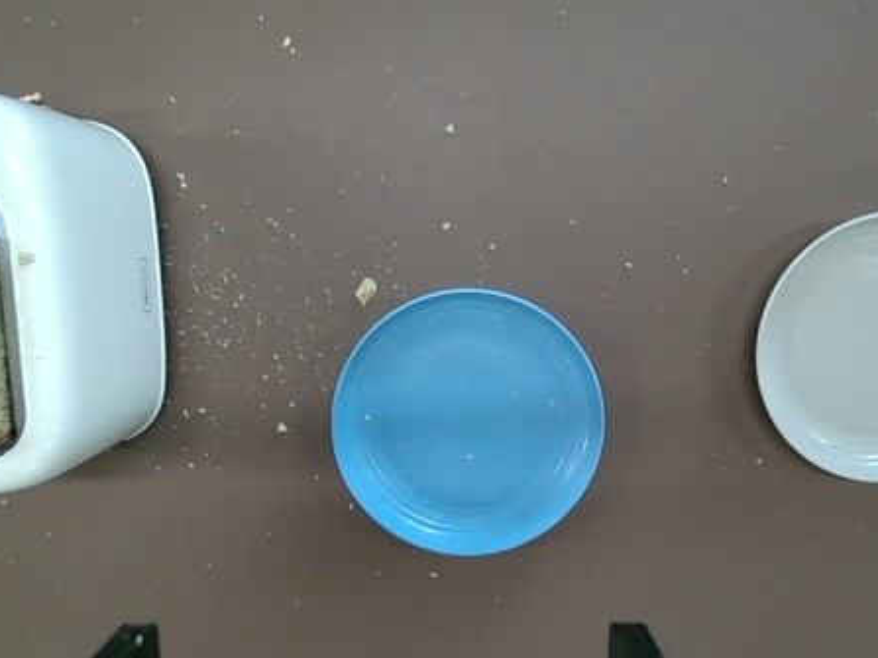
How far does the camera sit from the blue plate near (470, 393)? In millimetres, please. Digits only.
567
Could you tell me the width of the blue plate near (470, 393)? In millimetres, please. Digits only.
196
